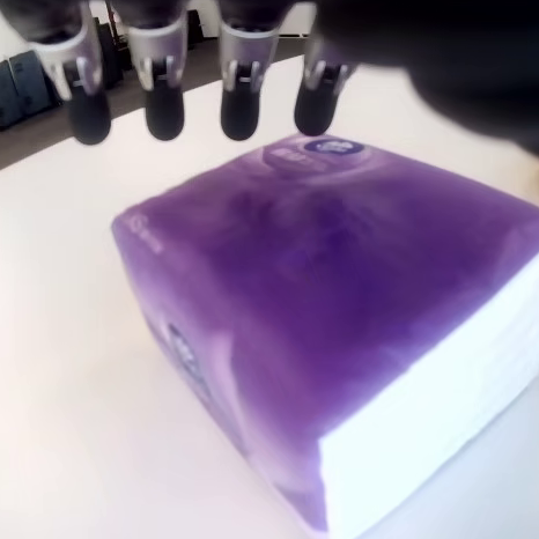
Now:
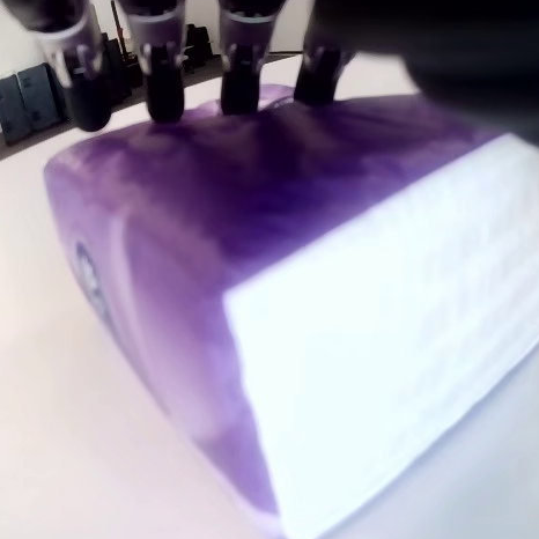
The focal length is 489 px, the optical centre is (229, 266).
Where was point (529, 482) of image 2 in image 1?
[480, 501]
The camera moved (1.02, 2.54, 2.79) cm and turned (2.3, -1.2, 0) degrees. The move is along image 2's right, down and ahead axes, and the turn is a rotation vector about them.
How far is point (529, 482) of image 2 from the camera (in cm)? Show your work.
In image 1: (480, 501)
Lens distortion: too large to triangulate
Depth ≈ 7.8 cm
